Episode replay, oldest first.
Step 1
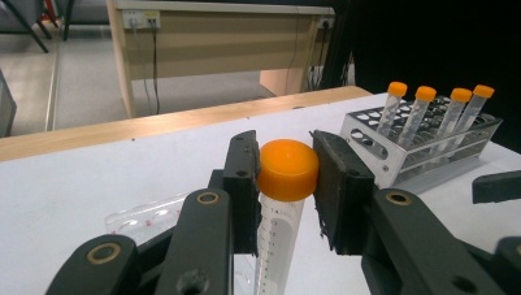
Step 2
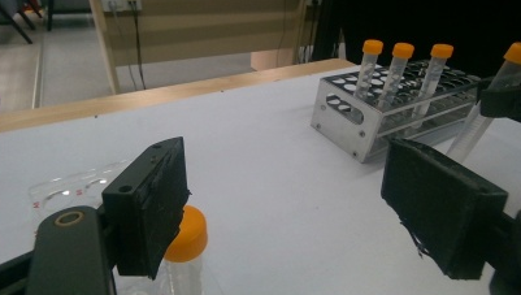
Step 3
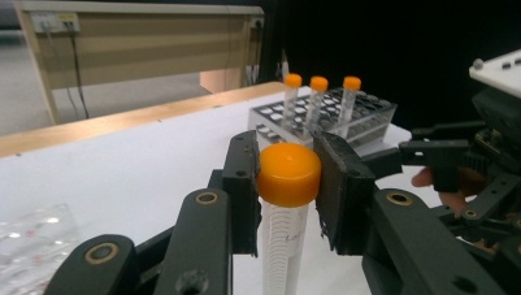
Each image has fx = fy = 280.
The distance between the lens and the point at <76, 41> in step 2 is 9 feet.
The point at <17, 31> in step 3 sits 10 feet from the camera.
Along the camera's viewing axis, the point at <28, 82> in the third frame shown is 7 feet out.
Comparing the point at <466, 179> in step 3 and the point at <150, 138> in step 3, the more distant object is the point at <150, 138> in step 3.
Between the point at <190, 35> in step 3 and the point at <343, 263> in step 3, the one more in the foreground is the point at <343, 263> in step 3.
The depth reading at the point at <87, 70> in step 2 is 7 feet.
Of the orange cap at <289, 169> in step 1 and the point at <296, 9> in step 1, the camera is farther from the point at <296, 9> in step 1.
